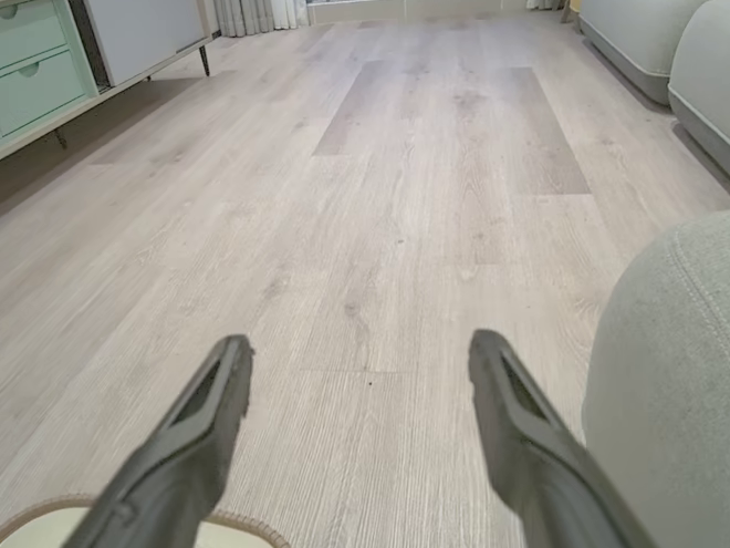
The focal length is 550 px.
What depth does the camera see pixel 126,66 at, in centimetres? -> It's about 190.9 cm away.
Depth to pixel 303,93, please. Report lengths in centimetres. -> Depth: 224.3 cm.
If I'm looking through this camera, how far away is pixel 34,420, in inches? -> The depth is 32.8 in.
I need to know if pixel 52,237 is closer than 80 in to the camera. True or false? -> true
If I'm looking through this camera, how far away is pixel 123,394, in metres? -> Around 0.861 m.
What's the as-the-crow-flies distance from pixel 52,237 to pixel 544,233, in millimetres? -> ~1175 mm
